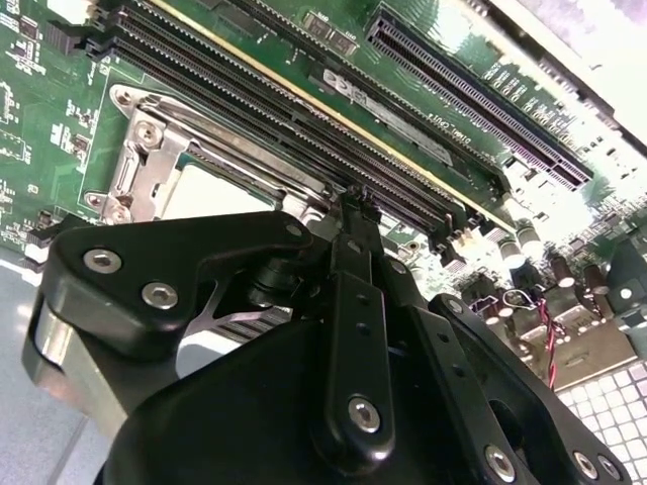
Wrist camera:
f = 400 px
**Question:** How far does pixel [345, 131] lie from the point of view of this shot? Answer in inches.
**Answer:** Depth: 5.6 in.

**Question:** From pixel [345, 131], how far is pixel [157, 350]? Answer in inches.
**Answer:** They're about 3.9 in apart.

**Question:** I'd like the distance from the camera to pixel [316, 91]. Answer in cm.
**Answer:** It's roughly 10.4 cm from the lens.

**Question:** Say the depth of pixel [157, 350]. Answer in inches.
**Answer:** 2.8 in or so.

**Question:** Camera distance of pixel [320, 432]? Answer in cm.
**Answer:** I'd estimate 6.2 cm.

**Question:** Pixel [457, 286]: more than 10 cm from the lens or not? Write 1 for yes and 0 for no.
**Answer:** 1

